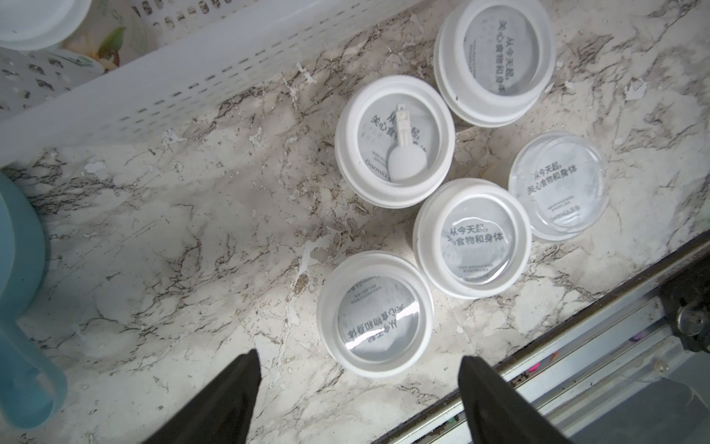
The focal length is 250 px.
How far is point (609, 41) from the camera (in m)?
0.233
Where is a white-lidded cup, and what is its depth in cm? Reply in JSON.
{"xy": [494, 48], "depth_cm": 14.8}
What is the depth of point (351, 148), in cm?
13.9
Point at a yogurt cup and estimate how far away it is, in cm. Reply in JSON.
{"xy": [472, 241], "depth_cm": 14.9}
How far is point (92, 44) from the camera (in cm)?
14.7
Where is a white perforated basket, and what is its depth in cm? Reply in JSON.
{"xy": [227, 43], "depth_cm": 10.4}
